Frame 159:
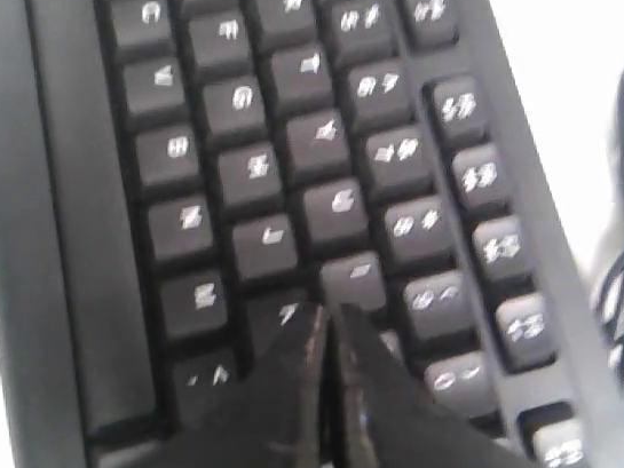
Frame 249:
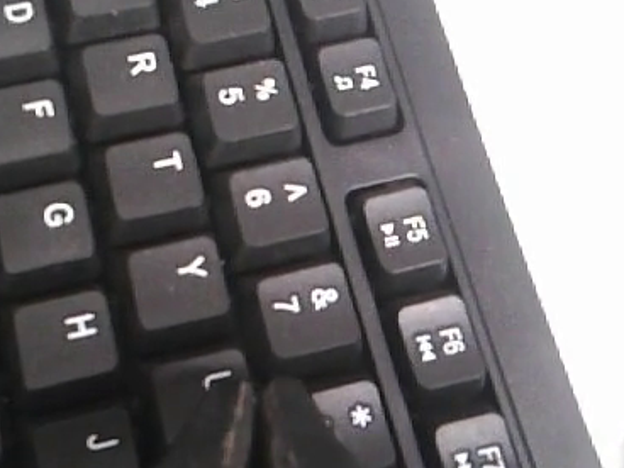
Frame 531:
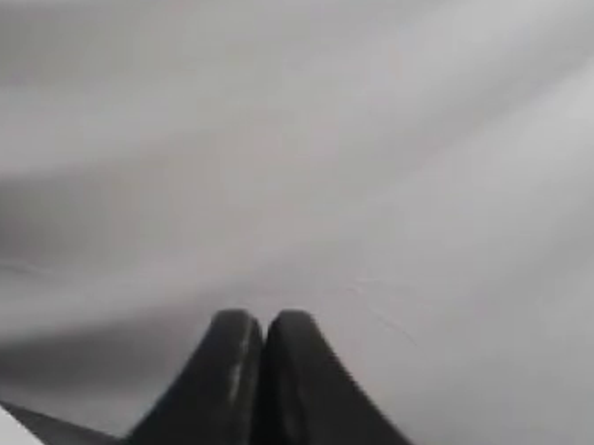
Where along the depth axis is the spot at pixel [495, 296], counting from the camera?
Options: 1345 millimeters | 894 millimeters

894 millimeters

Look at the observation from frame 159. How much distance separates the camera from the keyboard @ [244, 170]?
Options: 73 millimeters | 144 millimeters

144 millimeters

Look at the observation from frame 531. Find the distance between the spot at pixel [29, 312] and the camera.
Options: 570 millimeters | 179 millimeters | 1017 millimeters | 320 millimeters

1017 millimeters

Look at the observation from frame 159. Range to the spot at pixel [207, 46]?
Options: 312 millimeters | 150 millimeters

150 millimeters

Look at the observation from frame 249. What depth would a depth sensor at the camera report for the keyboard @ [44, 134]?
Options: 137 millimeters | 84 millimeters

137 millimeters

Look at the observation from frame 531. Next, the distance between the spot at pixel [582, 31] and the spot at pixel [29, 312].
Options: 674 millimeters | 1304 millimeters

674 millimeters

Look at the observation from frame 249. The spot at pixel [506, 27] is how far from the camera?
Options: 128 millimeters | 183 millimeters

183 millimeters

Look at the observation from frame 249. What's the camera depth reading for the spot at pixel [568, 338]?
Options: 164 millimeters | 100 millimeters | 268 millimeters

164 millimeters

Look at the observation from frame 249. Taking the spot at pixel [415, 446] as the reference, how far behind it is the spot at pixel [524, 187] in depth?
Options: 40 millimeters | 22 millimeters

40 millimeters

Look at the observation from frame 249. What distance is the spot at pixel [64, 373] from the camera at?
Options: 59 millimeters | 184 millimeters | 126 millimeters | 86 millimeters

126 millimeters

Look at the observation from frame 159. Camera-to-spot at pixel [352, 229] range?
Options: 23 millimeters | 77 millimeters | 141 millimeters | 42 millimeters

141 millimeters

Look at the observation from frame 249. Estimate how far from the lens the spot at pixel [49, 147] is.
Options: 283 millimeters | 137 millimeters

137 millimeters

